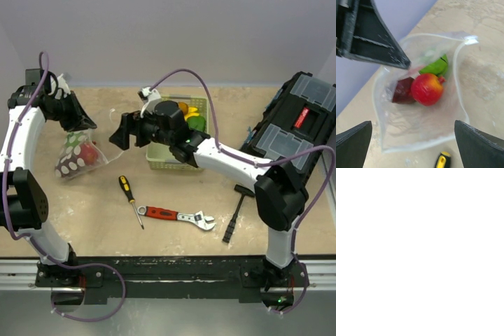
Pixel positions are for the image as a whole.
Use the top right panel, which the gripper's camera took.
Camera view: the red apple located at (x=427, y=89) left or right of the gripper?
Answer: right
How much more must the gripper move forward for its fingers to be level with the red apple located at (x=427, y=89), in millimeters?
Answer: 155
